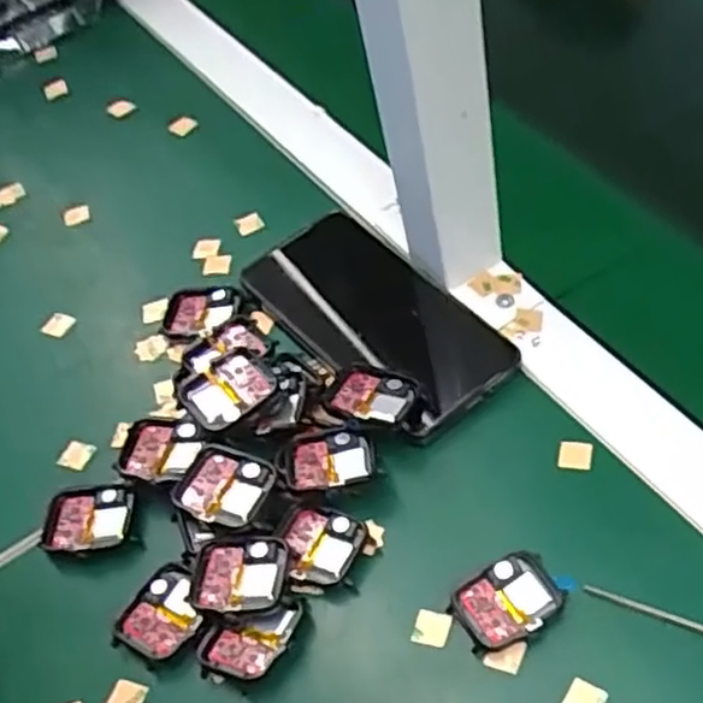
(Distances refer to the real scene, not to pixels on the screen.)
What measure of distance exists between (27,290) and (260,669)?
0.320 m

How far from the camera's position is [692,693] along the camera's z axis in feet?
0.993

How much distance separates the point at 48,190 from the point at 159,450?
0.265 metres

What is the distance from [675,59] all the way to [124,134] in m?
1.101

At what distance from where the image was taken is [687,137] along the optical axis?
5.043 ft

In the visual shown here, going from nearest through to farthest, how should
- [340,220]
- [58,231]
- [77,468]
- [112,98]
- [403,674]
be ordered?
[403,674], [77,468], [340,220], [58,231], [112,98]

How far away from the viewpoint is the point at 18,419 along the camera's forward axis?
494 millimetres

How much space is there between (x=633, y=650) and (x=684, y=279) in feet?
0.880

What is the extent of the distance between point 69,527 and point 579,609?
0.825 feet

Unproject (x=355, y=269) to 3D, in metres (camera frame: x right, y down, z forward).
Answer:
(0.006, -0.044, 0.492)

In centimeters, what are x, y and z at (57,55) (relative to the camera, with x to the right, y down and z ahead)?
(-21.7, -21.8, 74.2)

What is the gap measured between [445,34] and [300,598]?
0.260m

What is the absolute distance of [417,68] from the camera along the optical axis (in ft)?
1.371

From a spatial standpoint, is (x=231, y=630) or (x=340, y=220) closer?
(x=231, y=630)

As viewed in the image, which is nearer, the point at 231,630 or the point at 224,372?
the point at 231,630

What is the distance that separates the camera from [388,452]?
410mm

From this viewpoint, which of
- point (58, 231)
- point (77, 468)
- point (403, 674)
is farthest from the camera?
point (58, 231)

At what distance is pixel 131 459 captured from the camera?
430mm

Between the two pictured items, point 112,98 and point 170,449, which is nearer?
point 170,449

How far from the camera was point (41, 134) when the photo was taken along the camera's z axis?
689 mm

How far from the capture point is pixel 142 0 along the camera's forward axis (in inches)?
30.60

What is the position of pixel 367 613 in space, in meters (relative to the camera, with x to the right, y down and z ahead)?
(0.007, 0.121, 0.368)

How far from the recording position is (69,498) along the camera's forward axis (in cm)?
43.5
